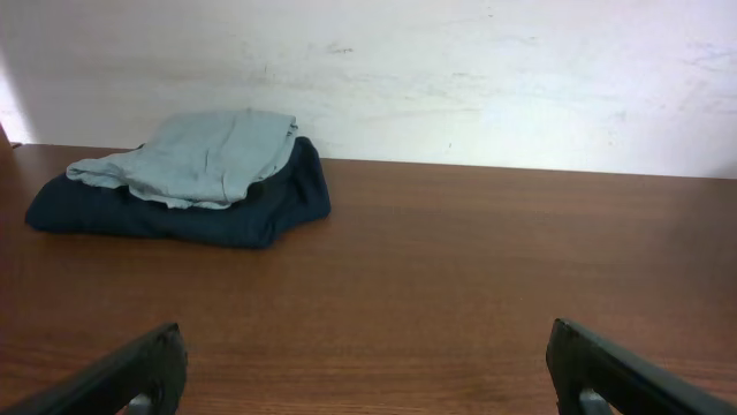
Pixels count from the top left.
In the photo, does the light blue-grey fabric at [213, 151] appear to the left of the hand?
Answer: Yes
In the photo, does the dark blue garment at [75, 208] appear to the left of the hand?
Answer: Yes
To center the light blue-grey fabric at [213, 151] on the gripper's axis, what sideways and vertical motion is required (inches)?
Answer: 7.1 in to the left; 2.3 in down
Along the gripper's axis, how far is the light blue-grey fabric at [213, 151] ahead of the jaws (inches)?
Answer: ~13.6 in
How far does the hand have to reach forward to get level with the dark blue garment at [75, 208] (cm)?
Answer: ~28.3 cm
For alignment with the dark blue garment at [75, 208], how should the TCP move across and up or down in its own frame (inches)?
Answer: 12.3 in to the left; 4.0 in down
